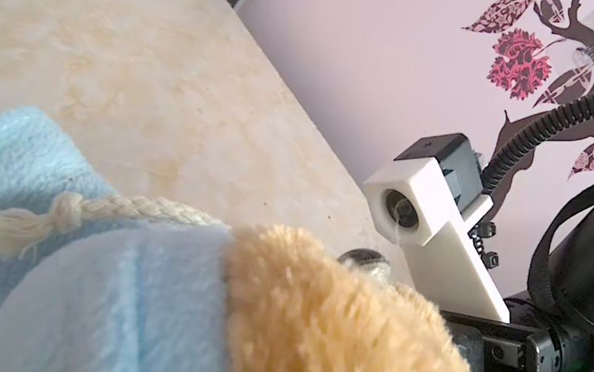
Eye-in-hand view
Need to know the nearer one: the spot at <265, 22> or the spot at <505, 345>. the spot at <505, 345>
What depth does the camera see the spot at <582, 336> at? (Unit: metres) approximately 0.246 m
Tell me how far it is between the spot at <406, 120> and the spot at <410, 352>. (Unit: metres) approximately 0.735 m
Which is further off, the spot at <410, 352> or the spot at <406, 120>? the spot at <406, 120>
